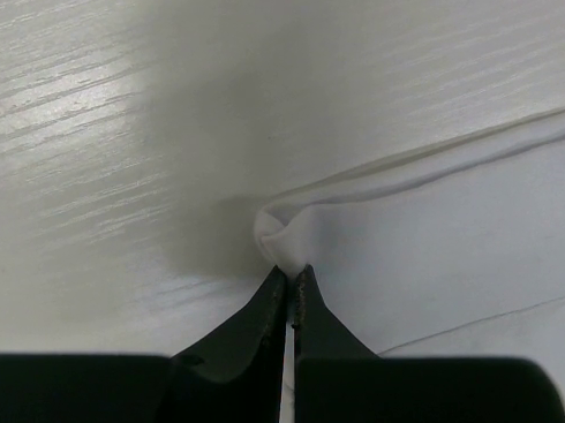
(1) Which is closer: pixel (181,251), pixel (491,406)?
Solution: Pixel (491,406)
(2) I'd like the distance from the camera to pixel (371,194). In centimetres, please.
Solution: About 14.6 centimetres
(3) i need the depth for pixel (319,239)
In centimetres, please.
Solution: About 15.0 centimetres
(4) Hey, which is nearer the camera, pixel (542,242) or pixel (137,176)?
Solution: Pixel (137,176)
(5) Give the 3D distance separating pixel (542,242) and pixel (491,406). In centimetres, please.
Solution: About 15.5 centimetres
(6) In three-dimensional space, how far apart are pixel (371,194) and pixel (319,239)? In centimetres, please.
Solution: About 2.2 centimetres
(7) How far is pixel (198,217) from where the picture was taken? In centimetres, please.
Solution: About 14.1 centimetres
